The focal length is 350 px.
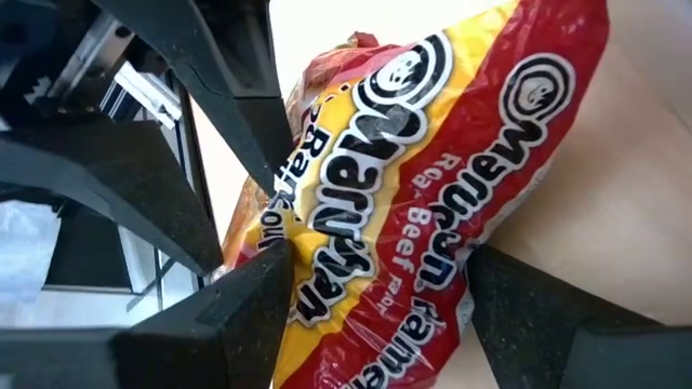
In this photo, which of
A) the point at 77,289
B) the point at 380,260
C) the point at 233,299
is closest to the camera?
the point at 233,299

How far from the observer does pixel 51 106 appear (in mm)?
122

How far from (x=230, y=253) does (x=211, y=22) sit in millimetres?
74

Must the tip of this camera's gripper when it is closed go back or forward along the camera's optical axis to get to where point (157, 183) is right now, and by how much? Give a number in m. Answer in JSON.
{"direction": "forward", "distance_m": 0.023}

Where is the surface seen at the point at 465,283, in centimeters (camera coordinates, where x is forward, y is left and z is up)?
(9.4, -3.2, -2.4)

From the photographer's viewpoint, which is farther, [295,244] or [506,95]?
[295,244]

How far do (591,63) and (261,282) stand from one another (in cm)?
8.0

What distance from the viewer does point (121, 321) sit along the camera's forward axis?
7.542ft

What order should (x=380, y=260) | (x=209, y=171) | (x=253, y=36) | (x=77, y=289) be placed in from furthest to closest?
(x=77, y=289), (x=209, y=171), (x=253, y=36), (x=380, y=260)

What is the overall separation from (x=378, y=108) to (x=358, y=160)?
0.041 ft

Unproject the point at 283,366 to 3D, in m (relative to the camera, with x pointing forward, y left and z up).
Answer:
(0.100, 0.018, -0.049)

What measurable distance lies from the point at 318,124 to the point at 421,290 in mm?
49

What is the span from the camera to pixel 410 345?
92mm

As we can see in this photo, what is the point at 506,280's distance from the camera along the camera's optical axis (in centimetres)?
8.0

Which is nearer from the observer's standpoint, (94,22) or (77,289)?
(94,22)

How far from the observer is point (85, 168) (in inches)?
4.51

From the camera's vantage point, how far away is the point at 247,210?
0.406 ft

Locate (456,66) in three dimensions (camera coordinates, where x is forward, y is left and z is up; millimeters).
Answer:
(71, -23, 26)

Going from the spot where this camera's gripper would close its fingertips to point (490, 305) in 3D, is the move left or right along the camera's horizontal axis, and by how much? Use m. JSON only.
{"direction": "right", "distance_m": 0.026}

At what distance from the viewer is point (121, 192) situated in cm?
11.8

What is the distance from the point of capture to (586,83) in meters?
0.071

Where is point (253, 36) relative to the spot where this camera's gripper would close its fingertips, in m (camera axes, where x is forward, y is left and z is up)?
(0.001, 0.040, 0.069)

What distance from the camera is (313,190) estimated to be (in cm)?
8.6

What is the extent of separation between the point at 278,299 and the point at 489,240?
6.7 cm

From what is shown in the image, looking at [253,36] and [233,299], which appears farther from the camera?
[253,36]

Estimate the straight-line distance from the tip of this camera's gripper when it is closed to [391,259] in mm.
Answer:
23
